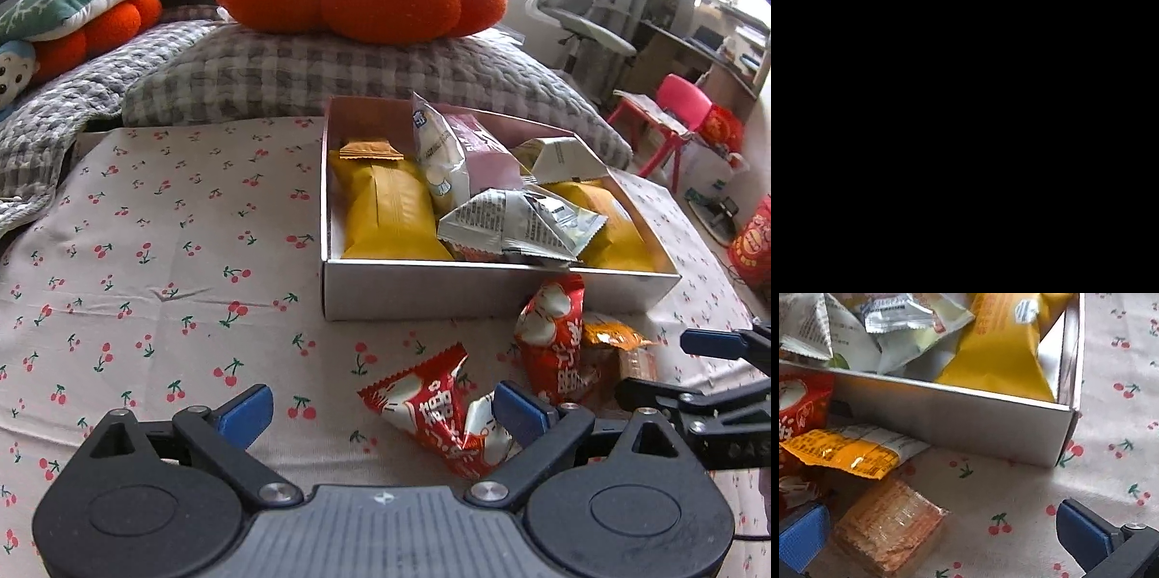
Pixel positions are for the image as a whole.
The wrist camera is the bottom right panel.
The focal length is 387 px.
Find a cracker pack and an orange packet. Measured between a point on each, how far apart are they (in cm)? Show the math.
Cracker pack: pixel (891, 529), depth ≈ 15.4 cm
Orange packet: pixel (845, 451), depth ≈ 16.2 cm
Offset in the image plane ≈ 3.8 cm
Depth offset = 16.2 - 15.4 = 0.8 cm
Straight-line distance = √(offset in the image plane² + depth offset²) = √(3.8² + 0.8²) = 3.9 cm
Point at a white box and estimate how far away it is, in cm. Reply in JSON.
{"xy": [943, 412], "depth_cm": 17.9}
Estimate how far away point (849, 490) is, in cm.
18.3
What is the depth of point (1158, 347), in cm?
24.9
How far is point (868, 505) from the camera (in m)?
0.161
